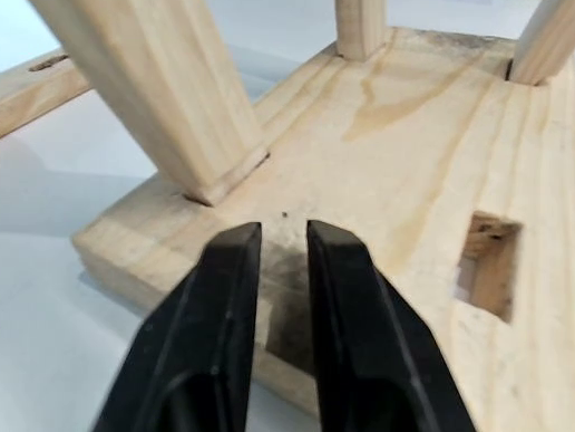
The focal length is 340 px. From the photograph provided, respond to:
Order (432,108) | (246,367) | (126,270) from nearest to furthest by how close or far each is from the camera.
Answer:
(246,367), (126,270), (432,108)

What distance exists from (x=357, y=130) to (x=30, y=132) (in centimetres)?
18.0

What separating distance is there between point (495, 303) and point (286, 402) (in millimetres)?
65

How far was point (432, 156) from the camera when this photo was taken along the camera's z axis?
5.34 inches

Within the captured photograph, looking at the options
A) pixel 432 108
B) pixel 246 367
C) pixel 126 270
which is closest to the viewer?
pixel 246 367

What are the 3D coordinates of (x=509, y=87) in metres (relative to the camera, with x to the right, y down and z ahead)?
(0.106, -0.061, 0.168)

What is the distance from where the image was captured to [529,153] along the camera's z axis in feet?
0.439

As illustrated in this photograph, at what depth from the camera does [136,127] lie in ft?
0.312

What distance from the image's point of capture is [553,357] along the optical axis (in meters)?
0.082

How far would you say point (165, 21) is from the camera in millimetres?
81

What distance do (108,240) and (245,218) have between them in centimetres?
4.6

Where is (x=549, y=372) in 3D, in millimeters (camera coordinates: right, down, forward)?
(61, 36, 81)

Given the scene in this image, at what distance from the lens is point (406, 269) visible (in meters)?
0.100

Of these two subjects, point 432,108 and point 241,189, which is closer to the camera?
point 241,189

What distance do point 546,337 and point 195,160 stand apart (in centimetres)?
10.4

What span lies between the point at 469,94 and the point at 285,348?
15.1 centimetres

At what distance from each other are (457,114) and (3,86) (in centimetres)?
25.2

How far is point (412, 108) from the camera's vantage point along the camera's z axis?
161 millimetres

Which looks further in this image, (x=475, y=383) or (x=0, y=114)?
(x=0, y=114)

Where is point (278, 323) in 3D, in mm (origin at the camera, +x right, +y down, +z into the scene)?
(-3, 28, 89)

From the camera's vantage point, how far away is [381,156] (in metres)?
0.137

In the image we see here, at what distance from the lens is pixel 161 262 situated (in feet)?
0.337

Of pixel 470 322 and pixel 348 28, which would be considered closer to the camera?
pixel 470 322
